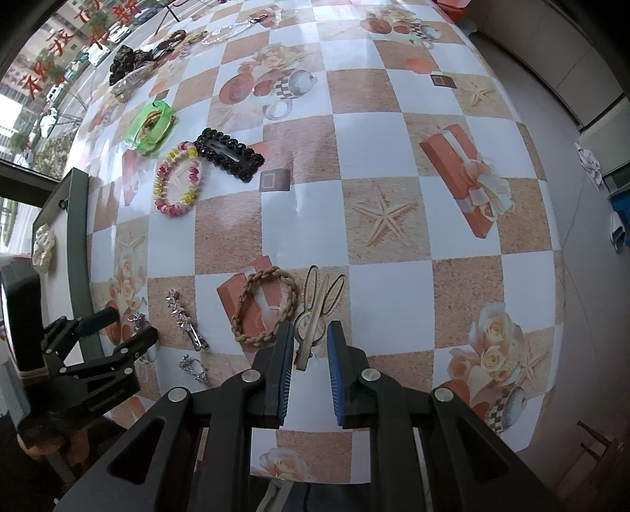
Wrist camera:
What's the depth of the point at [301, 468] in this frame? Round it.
~6 in
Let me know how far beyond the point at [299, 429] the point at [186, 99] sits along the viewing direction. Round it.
~2 in
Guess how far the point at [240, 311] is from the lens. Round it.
~7 in
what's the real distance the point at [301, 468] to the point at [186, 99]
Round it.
~17 in
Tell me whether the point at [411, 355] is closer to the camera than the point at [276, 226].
yep
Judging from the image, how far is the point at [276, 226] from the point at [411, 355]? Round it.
~6 in
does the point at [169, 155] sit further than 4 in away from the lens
yep
